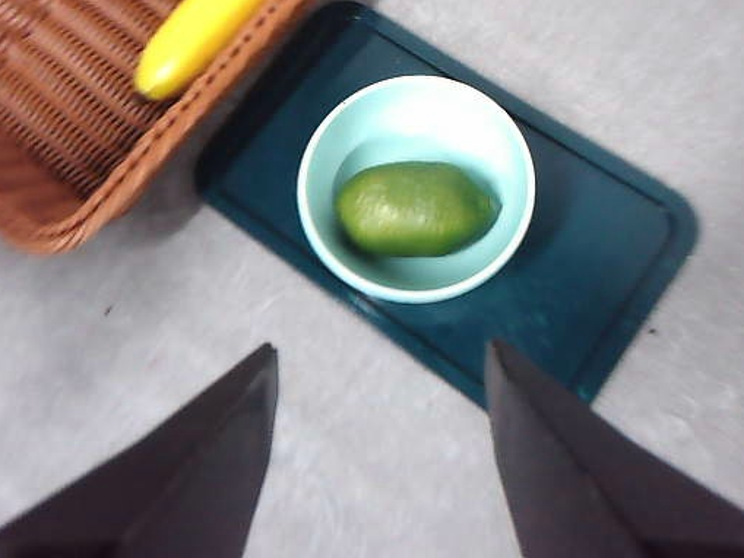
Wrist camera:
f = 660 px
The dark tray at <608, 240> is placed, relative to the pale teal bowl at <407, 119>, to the right in this shot.
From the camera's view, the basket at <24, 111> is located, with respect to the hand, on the left.
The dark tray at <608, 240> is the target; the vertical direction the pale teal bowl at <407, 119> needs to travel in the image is down.
